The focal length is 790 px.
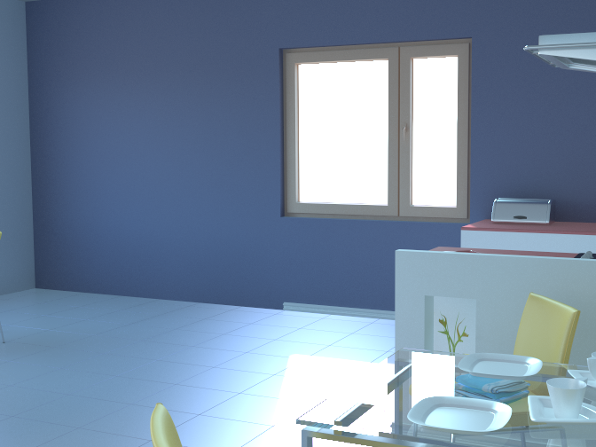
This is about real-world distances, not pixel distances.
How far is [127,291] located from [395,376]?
488 centimetres

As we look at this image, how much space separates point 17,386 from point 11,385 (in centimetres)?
4

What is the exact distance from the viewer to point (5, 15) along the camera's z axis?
6.80 m

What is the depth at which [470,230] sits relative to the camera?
4709 mm

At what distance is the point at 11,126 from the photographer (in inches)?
271

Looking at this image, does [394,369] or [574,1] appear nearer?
[394,369]

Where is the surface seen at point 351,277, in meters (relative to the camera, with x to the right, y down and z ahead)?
(0.39, 0.39, 5.76)

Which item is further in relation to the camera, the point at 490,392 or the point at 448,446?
the point at 490,392

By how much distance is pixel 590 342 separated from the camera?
291 cm

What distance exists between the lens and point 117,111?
662 cm

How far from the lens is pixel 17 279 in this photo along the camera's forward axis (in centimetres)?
702

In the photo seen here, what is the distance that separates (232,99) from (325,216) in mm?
1162

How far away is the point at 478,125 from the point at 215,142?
210 centimetres

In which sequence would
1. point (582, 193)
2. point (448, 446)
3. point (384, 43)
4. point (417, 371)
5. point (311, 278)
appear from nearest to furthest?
point (448, 446), point (417, 371), point (582, 193), point (384, 43), point (311, 278)

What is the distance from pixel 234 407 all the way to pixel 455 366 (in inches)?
69.5

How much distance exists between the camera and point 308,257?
592 cm

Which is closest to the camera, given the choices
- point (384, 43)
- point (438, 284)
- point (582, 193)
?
point (438, 284)

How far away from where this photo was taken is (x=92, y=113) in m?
6.74

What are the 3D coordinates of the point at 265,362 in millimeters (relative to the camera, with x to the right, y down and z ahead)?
(-184, 799, 4564)

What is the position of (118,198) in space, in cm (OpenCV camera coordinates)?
(-149, -21, 669)

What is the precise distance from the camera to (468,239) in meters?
4.72

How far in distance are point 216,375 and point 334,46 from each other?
2649 mm

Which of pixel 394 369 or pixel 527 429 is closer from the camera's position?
pixel 527 429
